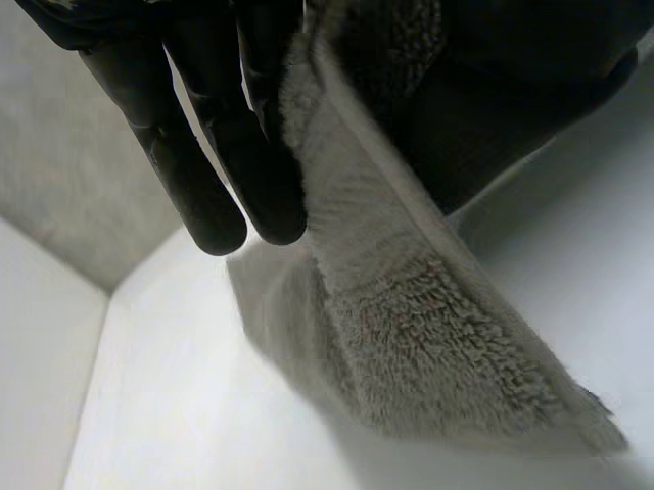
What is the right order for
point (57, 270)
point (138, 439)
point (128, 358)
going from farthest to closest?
point (57, 270) → point (128, 358) → point (138, 439)

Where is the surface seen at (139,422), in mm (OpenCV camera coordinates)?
(-166, 153, 350)

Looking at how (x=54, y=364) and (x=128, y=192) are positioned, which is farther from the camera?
(x=128, y=192)

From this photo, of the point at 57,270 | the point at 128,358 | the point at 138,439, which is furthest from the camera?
the point at 57,270

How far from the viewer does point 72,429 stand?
16.59 inches

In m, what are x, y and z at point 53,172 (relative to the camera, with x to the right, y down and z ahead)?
(-0.432, -0.121, 0.626)

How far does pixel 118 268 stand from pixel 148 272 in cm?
9.9

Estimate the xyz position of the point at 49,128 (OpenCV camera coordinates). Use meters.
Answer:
(-0.424, -0.183, 0.605)

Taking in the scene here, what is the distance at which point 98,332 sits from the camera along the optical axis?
23.17 inches

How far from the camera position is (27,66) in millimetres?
572

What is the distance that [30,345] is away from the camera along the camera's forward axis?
0.471m

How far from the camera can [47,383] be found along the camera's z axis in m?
0.448

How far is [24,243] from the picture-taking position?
0.620m

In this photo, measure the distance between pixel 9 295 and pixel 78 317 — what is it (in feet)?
0.307

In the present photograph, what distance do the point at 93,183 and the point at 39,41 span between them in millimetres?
209

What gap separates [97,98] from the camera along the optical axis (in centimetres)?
61.4

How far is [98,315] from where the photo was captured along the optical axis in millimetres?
623

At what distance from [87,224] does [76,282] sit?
9.8 cm

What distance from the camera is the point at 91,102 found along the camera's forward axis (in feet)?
2.012

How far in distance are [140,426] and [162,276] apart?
287 millimetres

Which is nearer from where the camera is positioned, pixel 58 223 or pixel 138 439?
pixel 138 439

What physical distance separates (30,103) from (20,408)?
1.443ft
